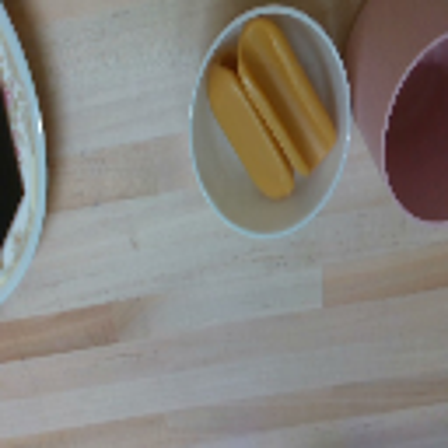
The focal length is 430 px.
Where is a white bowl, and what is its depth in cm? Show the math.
Pixel: (222, 180)
Endpoints: (190, 122), (348, 122)
Size in the image = 348 - 190 = 158 px
Real size: about 10.9 cm
Depth = focal length * real size / size in the image = 430 * 10.9 / 158 = 29.7 cm
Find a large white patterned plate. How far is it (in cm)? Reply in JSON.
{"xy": [19, 253], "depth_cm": 33.3}
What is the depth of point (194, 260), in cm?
35.4
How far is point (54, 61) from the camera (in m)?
0.31
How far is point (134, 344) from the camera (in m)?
0.38
